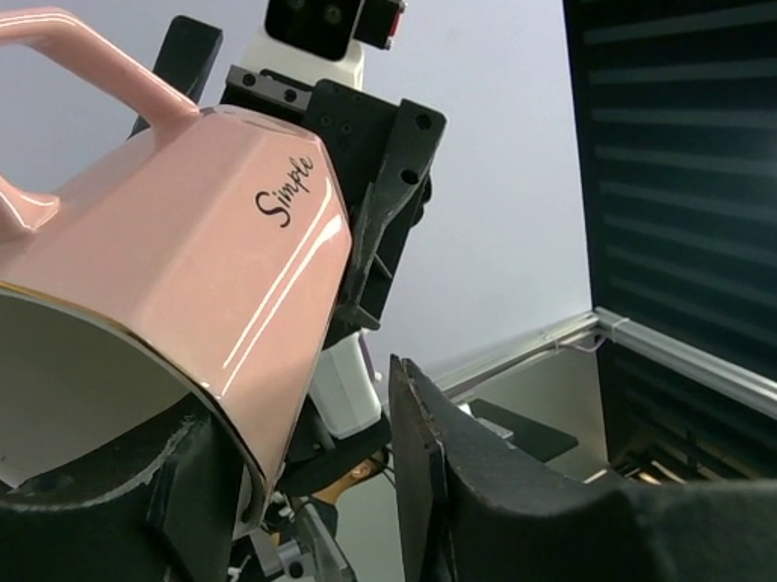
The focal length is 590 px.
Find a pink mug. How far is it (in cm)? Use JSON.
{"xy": [179, 271], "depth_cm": 11.1}
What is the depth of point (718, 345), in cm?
263.2
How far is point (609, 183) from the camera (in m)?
2.767
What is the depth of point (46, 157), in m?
0.676
